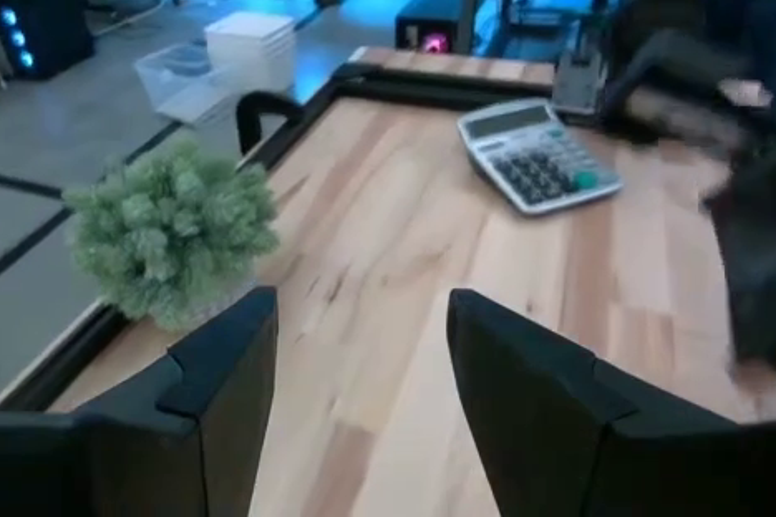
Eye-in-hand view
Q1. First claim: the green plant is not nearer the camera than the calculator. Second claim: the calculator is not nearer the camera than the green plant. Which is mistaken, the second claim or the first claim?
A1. the first claim

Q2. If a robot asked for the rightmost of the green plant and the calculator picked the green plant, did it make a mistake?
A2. yes

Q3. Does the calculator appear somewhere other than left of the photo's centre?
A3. yes

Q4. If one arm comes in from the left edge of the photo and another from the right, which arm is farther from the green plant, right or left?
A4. right

